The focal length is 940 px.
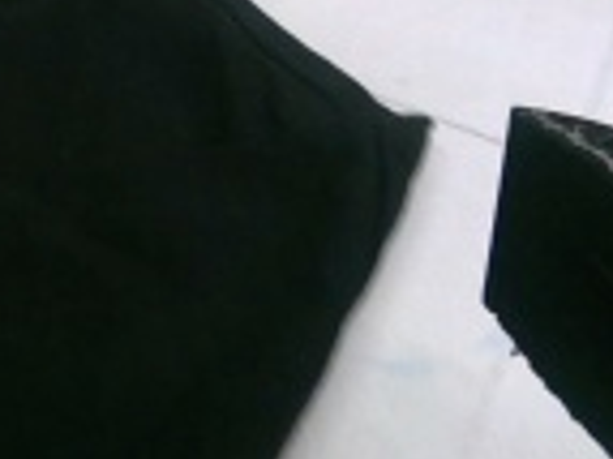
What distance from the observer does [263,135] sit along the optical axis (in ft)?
0.741

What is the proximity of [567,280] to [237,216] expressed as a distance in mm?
118

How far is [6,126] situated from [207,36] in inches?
2.33

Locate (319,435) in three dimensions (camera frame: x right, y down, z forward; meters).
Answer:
(0.001, 0.040, 0.193)

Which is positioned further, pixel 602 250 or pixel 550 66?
pixel 550 66

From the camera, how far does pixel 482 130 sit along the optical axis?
0.247 metres

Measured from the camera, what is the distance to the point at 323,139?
22.7cm

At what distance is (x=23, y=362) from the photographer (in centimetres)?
18.4

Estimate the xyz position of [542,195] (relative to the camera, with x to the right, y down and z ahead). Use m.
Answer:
(0.023, -0.004, 0.104)

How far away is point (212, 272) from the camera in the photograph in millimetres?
202

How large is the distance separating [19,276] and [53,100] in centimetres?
5.2

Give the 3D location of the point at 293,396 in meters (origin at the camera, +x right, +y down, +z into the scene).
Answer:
(-0.003, 0.032, 0.187)

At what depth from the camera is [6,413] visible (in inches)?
6.98

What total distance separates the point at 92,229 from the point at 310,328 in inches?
2.05

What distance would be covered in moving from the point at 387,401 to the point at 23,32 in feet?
0.419

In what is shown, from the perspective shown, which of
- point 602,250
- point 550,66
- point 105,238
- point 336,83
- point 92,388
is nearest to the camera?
point 602,250

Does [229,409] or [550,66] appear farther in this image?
[550,66]

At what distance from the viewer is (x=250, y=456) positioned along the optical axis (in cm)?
17.9

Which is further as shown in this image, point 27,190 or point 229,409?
point 27,190

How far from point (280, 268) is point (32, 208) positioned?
5.7 centimetres

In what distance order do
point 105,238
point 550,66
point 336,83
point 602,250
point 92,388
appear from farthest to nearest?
point 550,66 > point 336,83 > point 105,238 > point 92,388 > point 602,250

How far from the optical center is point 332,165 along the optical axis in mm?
223

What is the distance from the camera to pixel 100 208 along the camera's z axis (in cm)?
20.9
